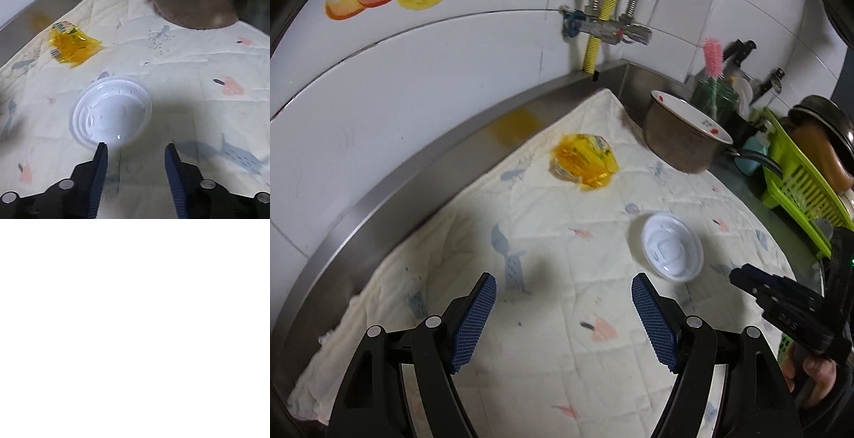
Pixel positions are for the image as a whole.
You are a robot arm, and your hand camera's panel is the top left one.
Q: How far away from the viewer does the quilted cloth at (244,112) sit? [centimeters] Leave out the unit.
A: 17.8
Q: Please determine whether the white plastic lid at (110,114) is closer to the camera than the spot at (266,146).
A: nope
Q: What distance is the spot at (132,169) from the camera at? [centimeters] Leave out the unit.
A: 18.2
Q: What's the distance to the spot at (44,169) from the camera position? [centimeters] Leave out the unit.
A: 20.8
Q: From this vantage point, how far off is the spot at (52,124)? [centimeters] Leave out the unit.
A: 24.5
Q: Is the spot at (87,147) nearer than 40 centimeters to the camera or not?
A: yep
